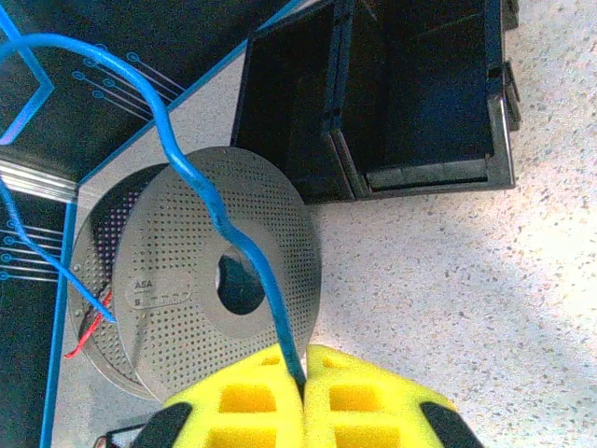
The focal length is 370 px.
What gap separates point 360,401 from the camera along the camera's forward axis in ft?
0.24

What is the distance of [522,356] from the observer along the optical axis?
24.3 centimetres

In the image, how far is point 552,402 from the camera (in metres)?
0.23

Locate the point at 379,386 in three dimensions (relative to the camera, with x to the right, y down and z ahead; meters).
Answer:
(0.015, 0.031, 0.070)

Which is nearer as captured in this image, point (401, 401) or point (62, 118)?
point (401, 401)

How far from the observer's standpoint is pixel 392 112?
1.127 ft

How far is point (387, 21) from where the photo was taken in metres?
0.33

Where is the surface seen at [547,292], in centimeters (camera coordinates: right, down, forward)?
(16.6, 4.4, 24.3)

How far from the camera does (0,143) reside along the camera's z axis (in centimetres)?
69.8

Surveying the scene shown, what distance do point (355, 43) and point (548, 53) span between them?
147 millimetres

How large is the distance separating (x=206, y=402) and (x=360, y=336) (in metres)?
0.27

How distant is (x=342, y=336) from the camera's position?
328mm

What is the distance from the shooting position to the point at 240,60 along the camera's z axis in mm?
527

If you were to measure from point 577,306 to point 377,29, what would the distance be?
0.27m

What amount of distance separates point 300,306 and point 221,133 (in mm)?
303

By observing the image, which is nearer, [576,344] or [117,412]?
[576,344]

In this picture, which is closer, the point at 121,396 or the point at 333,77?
the point at 333,77
